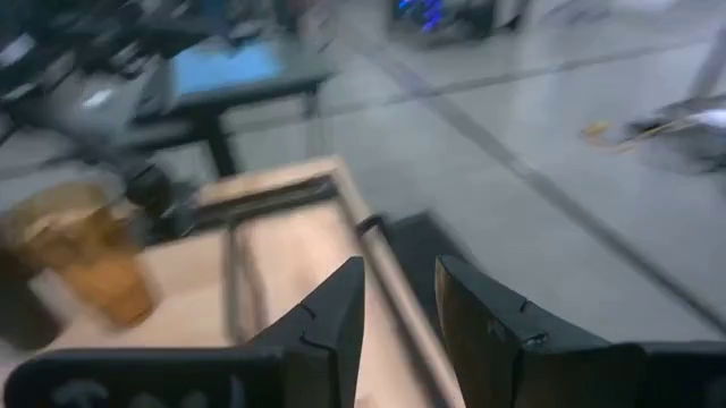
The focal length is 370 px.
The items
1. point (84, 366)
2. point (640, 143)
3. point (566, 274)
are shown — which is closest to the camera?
point (84, 366)

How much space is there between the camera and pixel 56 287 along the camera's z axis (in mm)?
471

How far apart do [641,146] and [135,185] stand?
9.650 ft

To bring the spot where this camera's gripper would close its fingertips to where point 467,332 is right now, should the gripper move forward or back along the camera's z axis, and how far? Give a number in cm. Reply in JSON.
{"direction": "back", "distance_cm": 2.8}

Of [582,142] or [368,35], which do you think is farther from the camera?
[368,35]

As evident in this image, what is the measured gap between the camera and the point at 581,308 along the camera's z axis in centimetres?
151.6

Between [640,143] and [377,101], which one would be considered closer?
[640,143]

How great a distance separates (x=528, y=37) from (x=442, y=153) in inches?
113.44

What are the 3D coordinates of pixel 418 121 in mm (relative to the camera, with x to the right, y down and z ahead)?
(429, -660, 2905)

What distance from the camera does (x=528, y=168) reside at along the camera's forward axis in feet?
7.641

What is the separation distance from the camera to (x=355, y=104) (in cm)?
322.0

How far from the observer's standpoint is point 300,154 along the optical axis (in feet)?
8.560

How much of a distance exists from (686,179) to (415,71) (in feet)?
8.023

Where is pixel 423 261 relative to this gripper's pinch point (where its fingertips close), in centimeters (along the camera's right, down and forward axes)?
(14.3, 12.4, 83.2)

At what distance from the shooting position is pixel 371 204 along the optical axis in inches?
84.13

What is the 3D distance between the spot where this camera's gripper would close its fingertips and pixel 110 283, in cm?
39.9

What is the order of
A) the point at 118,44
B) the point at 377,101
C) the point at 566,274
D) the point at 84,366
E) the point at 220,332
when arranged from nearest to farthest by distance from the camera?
1. the point at 84,366
2. the point at 220,332
3. the point at 118,44
4. the point at 566,274
5. the point at 377,101

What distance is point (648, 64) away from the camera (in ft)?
11.587

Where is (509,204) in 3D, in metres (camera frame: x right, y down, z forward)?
(0.823, -0.005, 2.064)

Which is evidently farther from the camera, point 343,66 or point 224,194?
point 343,66

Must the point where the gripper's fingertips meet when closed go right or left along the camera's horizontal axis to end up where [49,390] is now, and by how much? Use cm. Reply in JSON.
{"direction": "left", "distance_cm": 4.2}

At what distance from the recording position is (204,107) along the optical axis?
3.132 ft

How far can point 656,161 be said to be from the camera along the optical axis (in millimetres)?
2295

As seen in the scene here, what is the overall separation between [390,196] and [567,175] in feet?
3.627

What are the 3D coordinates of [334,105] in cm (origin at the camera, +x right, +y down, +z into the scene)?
(-26.1, -88.1, 325.5)

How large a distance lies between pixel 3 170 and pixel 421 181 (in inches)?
112.91

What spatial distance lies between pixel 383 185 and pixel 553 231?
0.973 meters
